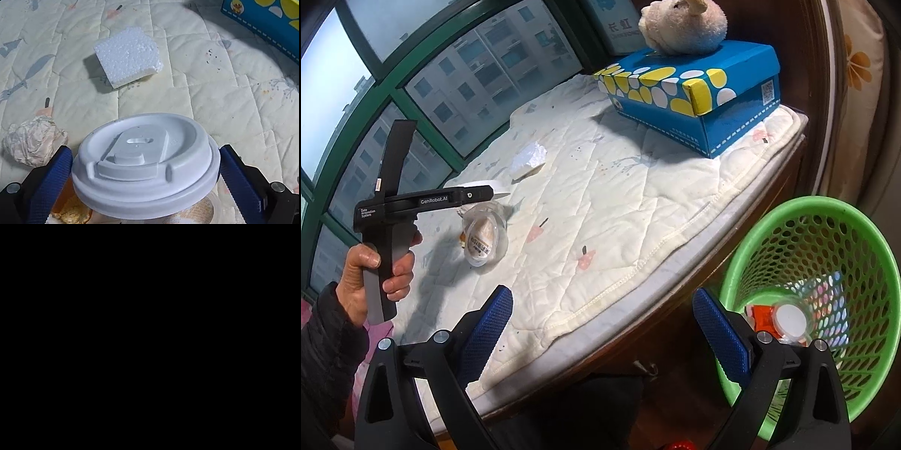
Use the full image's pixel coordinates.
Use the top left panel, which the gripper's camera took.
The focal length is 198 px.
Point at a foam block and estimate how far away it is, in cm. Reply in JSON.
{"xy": [127, 56], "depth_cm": 20.9}
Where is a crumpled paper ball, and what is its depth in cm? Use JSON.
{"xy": [33, 143], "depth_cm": 13.9}
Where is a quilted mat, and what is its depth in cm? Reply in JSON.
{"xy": [209, 100], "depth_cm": 20.9}
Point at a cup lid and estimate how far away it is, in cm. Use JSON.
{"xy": [145, 164], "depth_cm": 8.8}
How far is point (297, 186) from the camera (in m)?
0.151
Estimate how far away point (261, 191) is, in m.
0.067
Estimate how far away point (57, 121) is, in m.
0.201
